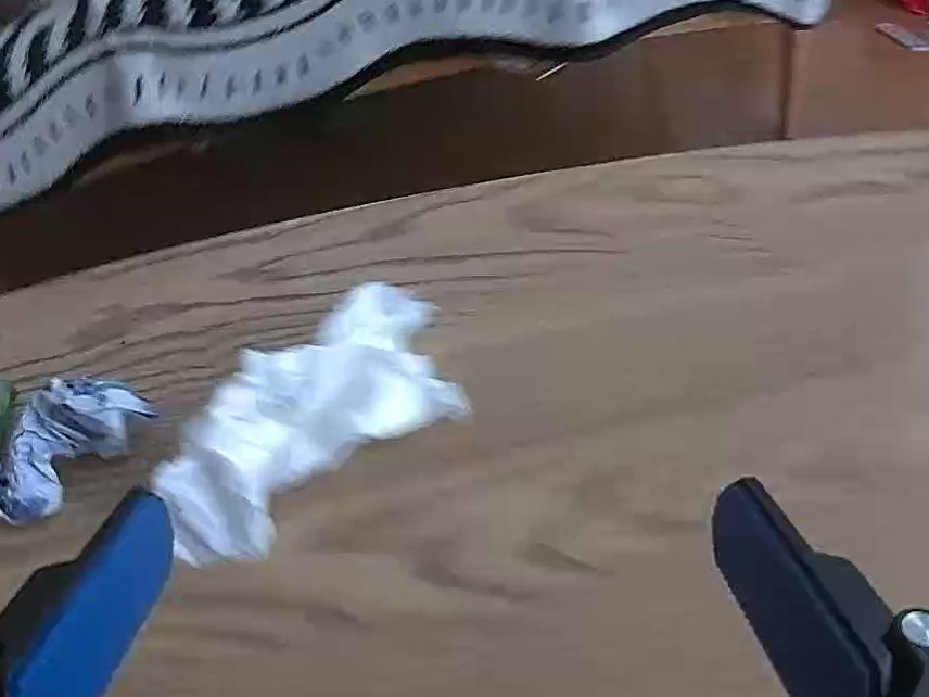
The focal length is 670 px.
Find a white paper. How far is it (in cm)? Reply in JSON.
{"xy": [300, 408], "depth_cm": 23.9}
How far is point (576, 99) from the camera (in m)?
1.369
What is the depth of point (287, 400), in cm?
23.9
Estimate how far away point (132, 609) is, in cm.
9.1
